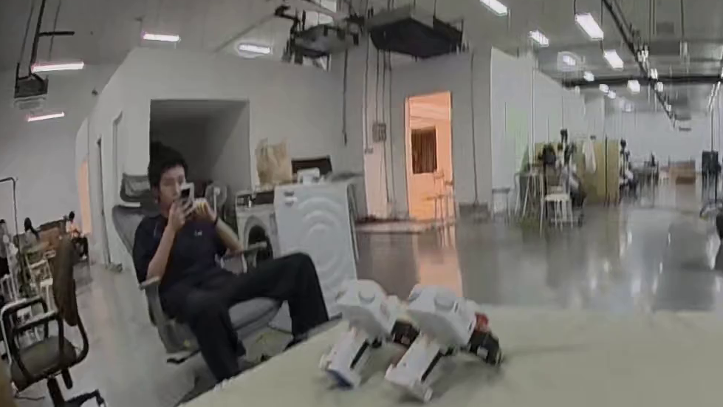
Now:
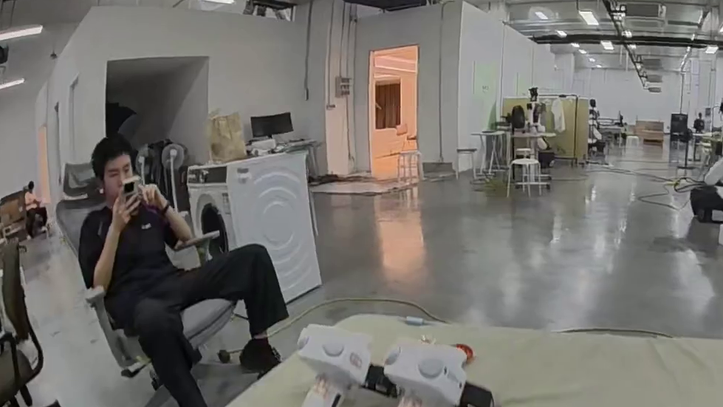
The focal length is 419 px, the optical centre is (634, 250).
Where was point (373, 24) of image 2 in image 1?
[406, 71]
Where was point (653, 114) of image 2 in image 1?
[684, 154]
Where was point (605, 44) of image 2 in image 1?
[633, 85]
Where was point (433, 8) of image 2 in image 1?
[463, 56]
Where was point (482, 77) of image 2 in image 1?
[514, 121]
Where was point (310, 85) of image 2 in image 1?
[348, 130]
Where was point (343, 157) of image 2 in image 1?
[381, 200]
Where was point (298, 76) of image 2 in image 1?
[336, 122]
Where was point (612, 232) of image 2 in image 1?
[646, 265]
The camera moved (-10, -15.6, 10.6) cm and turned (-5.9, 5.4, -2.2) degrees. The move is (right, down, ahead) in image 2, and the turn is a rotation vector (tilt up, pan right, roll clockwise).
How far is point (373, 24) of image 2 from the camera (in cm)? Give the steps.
Match in image 1: (406, 71)
Lens distortion: too large to triangulate
Depth ~ 554.9 cm
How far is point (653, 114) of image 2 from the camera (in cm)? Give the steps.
Match in image 1: (684, 154)
Lens distortion: small
With the camera's turn undone = (684, 154) rotated by (5.9, -5.4, 2.2) degrees = (650, 109)
Shift in y = 109 - 114 = -5 px, too small to triangulate
Depth ~ 687.3 cm
